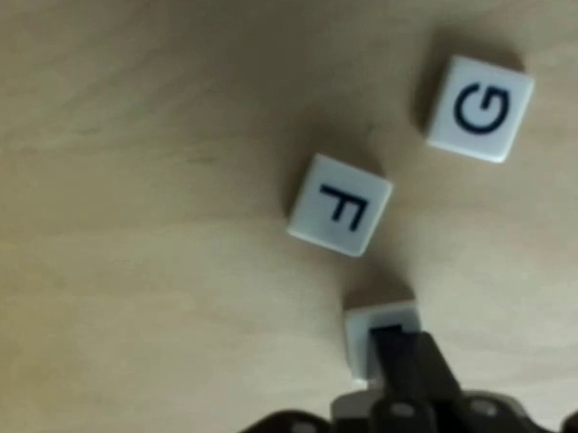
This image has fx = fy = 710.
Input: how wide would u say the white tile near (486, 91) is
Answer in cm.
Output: 1.8 cm
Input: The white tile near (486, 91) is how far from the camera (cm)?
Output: 14.7 cm
